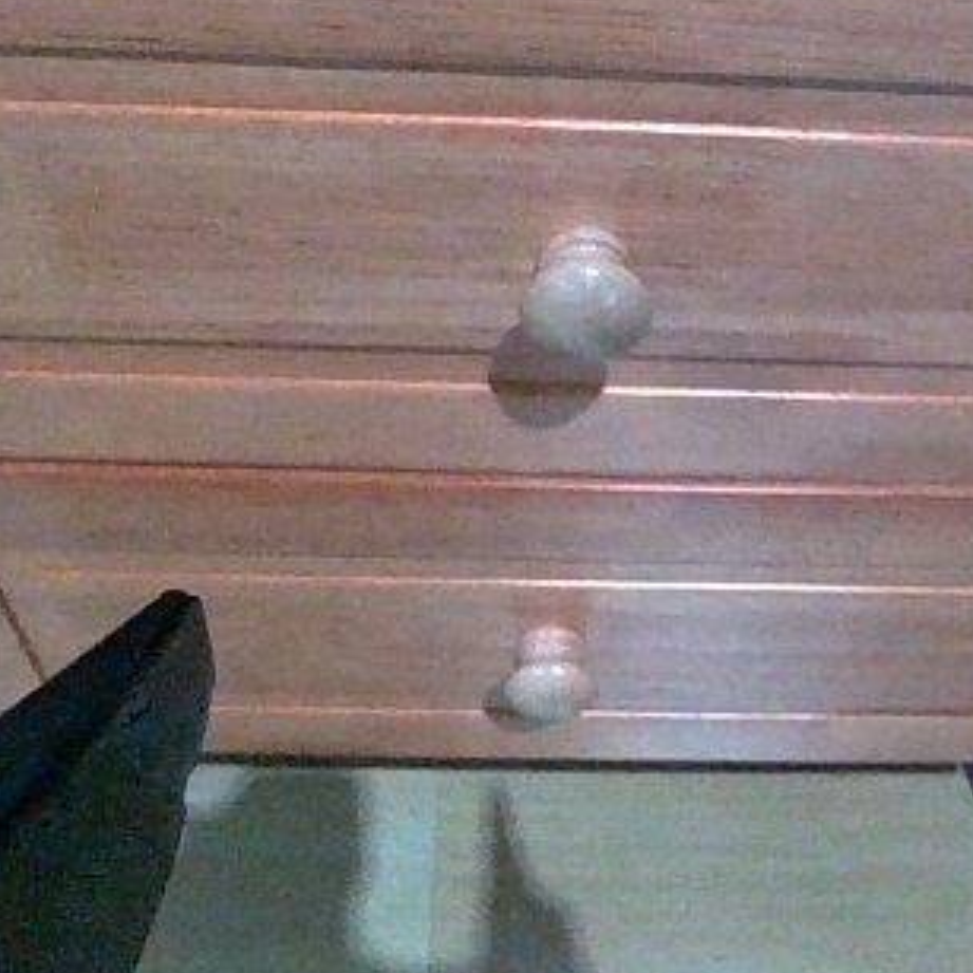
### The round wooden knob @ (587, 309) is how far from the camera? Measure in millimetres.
235 mm.

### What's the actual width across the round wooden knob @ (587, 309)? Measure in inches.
0.9 in.

